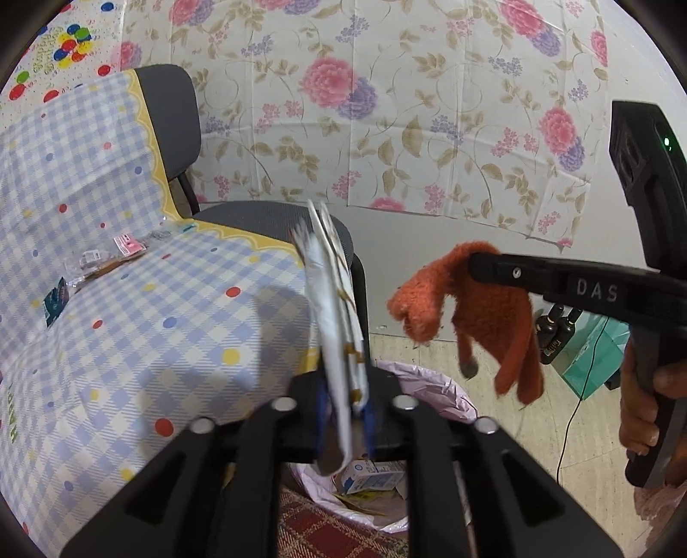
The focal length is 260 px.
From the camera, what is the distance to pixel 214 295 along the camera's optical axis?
0.25 m

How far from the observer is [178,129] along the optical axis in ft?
1.20

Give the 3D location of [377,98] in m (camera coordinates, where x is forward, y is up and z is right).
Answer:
(0.410, 0.367, 0.066)

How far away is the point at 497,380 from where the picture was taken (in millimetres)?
139

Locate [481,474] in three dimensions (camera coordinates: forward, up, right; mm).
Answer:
(50, -48, 36)

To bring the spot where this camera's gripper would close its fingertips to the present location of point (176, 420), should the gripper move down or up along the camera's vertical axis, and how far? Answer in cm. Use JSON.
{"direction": "down", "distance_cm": 6.3}

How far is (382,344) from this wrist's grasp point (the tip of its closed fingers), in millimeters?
684

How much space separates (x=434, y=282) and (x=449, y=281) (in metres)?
0.01

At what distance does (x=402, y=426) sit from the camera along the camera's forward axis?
0.07 metres

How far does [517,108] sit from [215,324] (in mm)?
626

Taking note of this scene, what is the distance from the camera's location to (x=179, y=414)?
15.6 cm

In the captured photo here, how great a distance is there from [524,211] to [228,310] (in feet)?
2.04

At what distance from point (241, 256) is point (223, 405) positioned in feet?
0.59

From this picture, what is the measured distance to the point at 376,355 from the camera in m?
0.76

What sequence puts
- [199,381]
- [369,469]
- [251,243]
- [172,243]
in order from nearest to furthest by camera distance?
1. [199,381]
2. [251,243]
3. [172,243]
4. [369,469]

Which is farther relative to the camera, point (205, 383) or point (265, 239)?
point (265, 239)

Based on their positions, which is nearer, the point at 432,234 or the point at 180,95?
the point at 180,95

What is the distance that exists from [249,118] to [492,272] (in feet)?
1.86

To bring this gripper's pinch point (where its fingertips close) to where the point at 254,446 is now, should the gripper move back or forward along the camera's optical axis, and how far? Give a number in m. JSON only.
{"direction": "back", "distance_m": 0.074}

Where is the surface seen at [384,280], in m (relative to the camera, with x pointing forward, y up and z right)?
(0.681, 0.024, 0.107)

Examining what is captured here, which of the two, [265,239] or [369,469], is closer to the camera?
[265,239]

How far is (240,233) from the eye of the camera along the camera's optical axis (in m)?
0.34

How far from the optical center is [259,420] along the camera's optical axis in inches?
2.63

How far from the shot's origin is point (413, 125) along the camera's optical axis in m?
0.43

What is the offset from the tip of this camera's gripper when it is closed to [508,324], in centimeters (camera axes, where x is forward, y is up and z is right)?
(2.0, 1.2, 11.0)

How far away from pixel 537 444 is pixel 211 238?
920 mm

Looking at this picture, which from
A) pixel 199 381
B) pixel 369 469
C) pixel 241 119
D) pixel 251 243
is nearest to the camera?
pixel 199 381
